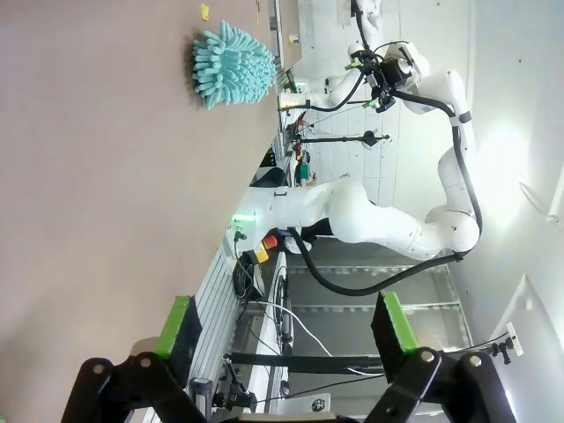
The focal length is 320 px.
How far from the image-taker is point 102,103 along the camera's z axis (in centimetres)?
20.2

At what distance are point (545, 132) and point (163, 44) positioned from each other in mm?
2449

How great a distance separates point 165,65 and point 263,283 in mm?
980

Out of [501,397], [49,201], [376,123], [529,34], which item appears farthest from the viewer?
[376,123]

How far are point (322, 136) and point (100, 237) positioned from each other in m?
2.88

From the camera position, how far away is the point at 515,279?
205.2 centimetres

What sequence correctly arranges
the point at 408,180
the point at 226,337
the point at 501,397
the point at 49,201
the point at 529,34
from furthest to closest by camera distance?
the point at 408,180 > the point at 529,34 > the point at 226,337 > the point at 49,201 > the point at 501,397

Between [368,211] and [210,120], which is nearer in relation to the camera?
[210,120]

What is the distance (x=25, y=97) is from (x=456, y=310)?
3.59 m

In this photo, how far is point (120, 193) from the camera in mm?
231

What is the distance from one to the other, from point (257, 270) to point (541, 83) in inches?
91.07

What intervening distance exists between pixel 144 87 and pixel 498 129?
9.439ft

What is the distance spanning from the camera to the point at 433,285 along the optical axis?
10.531ft

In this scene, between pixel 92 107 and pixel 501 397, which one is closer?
pixel 501 397

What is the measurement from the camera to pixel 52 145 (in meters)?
0.16

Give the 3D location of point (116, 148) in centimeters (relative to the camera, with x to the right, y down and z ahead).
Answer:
(-13.0, -5.3, 22.5)

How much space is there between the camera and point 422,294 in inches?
123.08

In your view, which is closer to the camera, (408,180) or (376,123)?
(376,123)

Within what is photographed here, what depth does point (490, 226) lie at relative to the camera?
246.0 cm

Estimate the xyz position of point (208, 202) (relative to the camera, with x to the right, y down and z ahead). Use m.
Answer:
(-0.097, -0.018, 0.414)

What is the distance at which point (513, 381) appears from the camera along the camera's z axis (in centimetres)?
185.1

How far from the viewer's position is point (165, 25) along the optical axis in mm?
276

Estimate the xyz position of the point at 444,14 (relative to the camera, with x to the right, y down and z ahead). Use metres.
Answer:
(1.481, -1.835, 2.228)
